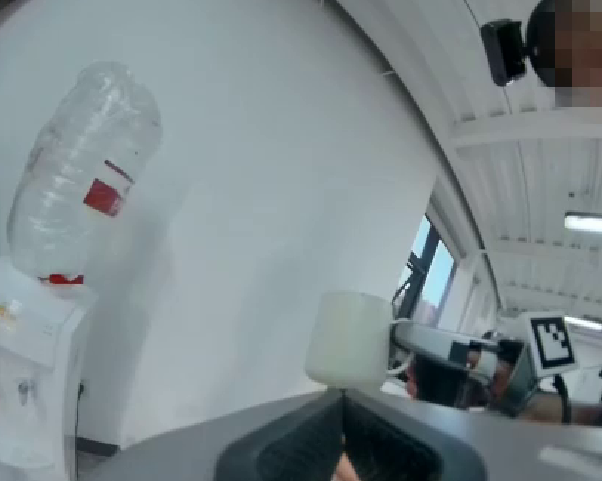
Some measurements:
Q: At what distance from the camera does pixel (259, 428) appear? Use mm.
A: It's 61 mm away.
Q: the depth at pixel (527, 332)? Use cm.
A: About 13.0 cm from the camera.
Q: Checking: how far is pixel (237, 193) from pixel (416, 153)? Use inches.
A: ~57.8 in
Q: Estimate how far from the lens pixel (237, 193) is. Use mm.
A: I'd estimate 937 mm.
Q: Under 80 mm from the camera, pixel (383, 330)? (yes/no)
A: no
